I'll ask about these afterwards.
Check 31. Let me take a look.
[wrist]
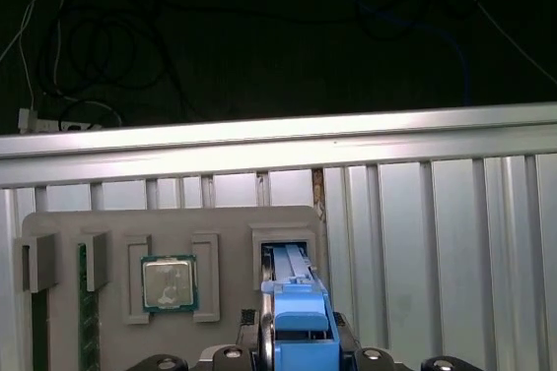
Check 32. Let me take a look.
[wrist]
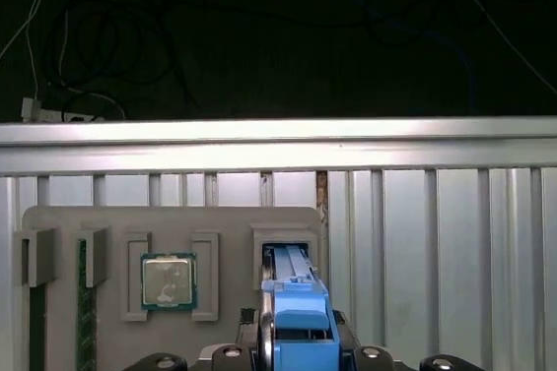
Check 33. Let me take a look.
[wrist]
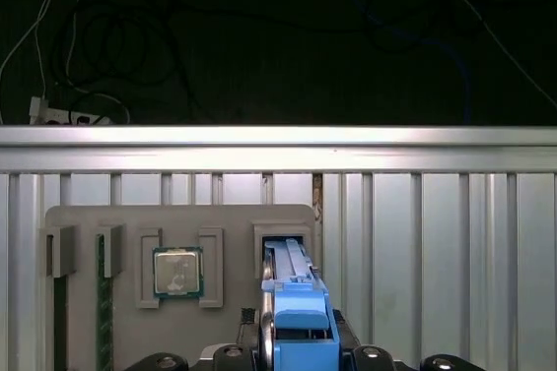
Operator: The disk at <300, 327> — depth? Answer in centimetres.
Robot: 13.1 cm.
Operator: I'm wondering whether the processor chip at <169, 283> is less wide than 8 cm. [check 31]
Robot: Yes.
